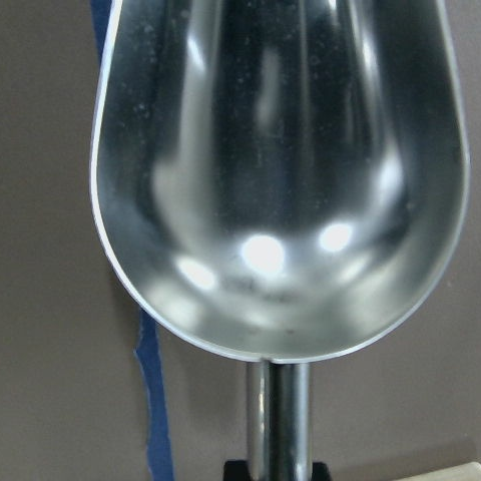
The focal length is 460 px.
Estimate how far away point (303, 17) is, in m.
0.143
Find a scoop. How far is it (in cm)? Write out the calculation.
Position in the image: (281, 165)
Edges: (101, 239), (457, 239)
Span in the image = 457 − 101 = 356 px
Physical span ≈ 10.9 cm
Depth = focal length × physical span ÷ span in the image = 460 × 10.9 ÷ 356 = 14.1 cm
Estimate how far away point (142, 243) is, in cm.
13.6
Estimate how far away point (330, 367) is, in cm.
18.8
